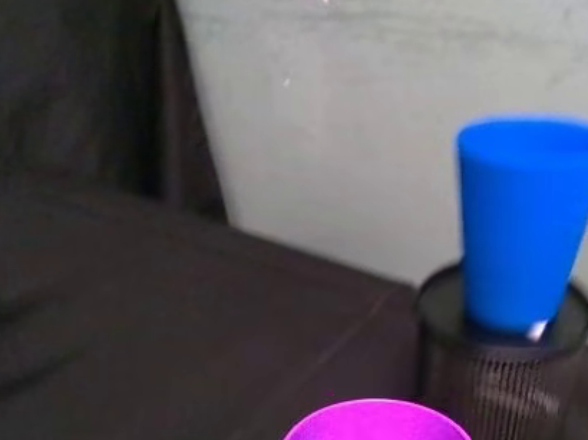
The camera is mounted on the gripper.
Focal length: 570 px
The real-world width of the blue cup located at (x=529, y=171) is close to 0.049 meters.
